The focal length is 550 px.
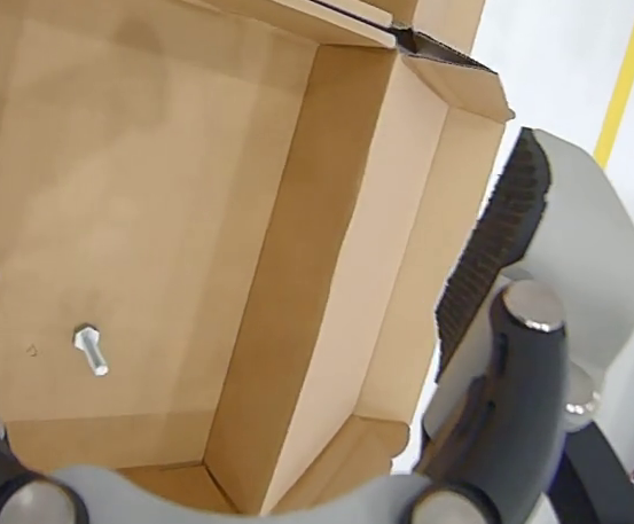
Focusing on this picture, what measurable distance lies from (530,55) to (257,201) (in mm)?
1385

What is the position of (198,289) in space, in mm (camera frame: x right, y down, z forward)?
(-80, 18, 361)

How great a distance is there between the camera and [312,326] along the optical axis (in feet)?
1.15

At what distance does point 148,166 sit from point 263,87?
0.282ft

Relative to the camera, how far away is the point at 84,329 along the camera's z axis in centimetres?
32.4

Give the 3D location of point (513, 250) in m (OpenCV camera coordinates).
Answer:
(0.031, -0.002, 0.095)

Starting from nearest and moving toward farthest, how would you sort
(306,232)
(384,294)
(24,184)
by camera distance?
(24,184) < (306,232) < (384,294)

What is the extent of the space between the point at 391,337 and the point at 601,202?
0.46 meters

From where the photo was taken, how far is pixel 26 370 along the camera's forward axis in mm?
316

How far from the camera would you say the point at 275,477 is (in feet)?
1.22

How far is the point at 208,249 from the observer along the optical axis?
0.35 meters

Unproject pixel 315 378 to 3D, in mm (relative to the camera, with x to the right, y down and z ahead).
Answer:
(-5, 74, 375)

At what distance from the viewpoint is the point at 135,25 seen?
273mm

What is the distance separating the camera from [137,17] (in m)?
0.27

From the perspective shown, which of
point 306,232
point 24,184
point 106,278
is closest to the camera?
point 24,184

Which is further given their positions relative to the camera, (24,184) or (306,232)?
(306,232)

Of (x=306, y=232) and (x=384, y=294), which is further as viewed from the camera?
(x=384, y=294)

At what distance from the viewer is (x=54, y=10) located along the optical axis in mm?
247

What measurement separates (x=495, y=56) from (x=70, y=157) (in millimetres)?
1370

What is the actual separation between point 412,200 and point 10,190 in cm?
31.2

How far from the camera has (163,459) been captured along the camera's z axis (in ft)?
1.30

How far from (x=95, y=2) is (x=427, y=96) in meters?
0.24

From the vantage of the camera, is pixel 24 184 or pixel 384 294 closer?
pixel 24 184
